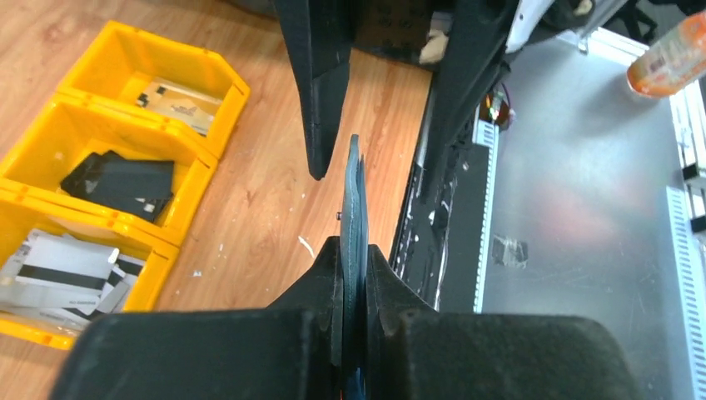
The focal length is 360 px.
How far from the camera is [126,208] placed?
0.427 metres

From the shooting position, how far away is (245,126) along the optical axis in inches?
20.31

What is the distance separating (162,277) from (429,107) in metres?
0.462

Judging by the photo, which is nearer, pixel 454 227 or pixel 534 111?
pixel 454 227

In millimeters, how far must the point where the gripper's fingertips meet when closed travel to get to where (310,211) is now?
346

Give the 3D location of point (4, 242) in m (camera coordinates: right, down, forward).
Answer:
(-0.374, 0.041, 0.375)

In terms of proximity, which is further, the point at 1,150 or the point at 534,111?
the point at 534,111

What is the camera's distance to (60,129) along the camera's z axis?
406 mm

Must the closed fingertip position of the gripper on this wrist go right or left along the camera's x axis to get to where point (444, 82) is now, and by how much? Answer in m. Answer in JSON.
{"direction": "right", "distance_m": 0.032}

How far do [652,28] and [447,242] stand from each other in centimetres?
252.1

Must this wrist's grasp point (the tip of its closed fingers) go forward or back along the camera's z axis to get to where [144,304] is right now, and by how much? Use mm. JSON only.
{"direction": "forward", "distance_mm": 226}

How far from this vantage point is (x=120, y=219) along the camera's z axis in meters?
0.360

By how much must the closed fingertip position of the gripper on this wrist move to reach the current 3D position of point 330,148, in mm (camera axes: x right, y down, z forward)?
(-13, -44, 21)

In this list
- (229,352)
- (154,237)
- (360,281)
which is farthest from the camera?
(154,237)

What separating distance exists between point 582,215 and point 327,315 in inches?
24.68

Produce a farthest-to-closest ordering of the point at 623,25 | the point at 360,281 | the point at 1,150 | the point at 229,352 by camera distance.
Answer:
the point at 623,25, the point at 1,150, the point at 360,281, the point at 229,352

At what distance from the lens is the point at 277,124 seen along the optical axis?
20.81 inches

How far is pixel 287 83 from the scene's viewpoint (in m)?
0.559

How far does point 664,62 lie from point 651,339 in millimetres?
503

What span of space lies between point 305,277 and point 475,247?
0.456 meters

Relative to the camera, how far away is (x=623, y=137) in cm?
67.4

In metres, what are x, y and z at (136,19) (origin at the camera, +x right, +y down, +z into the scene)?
(-0.342, -0.283, 0.546)

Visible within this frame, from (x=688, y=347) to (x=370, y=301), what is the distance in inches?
27.02

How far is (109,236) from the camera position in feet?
1.241

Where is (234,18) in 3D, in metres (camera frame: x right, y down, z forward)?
(-0.205, -0.303, 0.585)

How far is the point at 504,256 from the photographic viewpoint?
1.715ft

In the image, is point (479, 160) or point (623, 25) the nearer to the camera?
point (479, 160)
